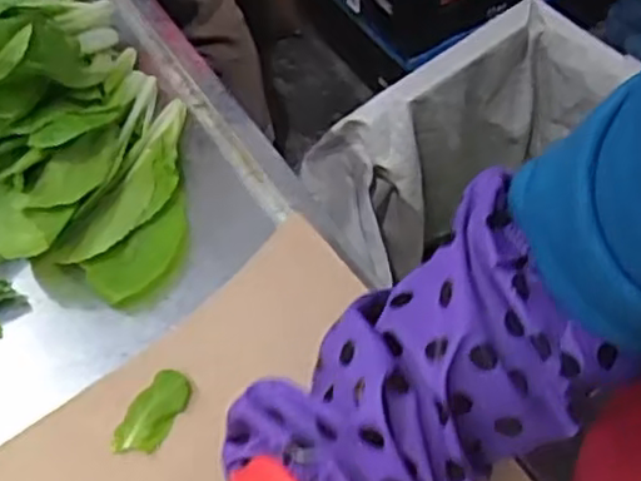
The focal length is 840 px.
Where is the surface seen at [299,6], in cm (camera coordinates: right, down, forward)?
(-3.9, -45.0, 162.3)

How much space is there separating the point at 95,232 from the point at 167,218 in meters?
0.049

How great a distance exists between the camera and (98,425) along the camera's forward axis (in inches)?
20.37

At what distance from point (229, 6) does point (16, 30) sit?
2.349ft

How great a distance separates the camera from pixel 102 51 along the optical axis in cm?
65.5

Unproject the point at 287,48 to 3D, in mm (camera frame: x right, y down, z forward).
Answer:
(-66, -385, 1686)

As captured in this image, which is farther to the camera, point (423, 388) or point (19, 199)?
point (19, 199)

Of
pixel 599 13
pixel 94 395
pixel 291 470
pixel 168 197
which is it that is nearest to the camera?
pixel 291 470

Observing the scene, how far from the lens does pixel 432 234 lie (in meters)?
1.214

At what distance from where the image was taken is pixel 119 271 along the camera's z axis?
571mm

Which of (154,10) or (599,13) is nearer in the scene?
(154,10)

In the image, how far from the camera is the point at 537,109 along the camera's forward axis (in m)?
1.041

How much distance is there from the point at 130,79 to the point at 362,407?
1.186ft

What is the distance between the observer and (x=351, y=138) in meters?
0.924

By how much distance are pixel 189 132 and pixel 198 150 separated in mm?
17

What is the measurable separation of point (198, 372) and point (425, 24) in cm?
101.8

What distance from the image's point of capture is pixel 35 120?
1.829ft

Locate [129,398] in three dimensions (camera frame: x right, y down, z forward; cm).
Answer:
(-11.8, 9.8, 52.4)

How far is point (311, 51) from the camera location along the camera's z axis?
1.704m

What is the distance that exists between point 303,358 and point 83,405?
14.0cm

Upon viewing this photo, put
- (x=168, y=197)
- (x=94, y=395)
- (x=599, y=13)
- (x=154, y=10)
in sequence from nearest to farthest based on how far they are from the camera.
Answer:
(x=94, y=395), (x=168, y=197), (x=154, y=10), (x=599, y=13)

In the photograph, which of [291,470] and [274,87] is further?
[274,87]

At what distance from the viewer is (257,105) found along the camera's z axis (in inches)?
50.96
